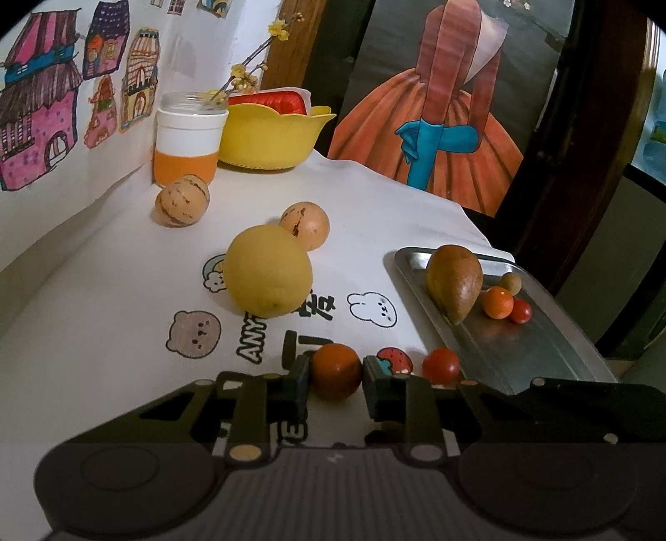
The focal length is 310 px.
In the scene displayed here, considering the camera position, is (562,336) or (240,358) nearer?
(240,358)

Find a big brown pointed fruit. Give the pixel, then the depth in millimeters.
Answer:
[455, 282], 232 millimeters

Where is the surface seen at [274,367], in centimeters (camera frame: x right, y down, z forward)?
(-3.5, 4.4, 16.9)

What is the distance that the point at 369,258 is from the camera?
0.982 ft

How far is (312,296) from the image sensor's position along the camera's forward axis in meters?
0.230

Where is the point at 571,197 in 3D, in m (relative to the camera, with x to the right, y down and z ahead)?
(0.728, -0.284, 0.720)

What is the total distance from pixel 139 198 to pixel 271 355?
238 millimetres

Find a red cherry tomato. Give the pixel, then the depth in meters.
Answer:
[520, 311], 0.262 meters

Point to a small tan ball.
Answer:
[510,282]

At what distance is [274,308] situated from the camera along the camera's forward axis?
0.177 m

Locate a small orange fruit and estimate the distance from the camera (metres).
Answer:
(336, 371), 0.137 metres

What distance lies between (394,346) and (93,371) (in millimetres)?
192

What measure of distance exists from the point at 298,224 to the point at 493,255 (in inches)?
11.23

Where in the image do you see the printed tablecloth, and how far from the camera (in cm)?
(103, 291), 16.7 cm

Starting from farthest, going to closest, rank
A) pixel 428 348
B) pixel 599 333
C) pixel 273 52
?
pixel 599 333 → pixel 273 52 → pixel 428 348

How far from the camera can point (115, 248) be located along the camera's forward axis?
203 millimetres

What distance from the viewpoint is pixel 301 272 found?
0.183 metres

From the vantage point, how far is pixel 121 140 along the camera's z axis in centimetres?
20.6

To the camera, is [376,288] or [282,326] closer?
[282,326]

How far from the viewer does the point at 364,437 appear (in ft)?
0.485

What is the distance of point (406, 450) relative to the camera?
61 mm

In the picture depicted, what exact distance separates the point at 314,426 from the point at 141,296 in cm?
13.9
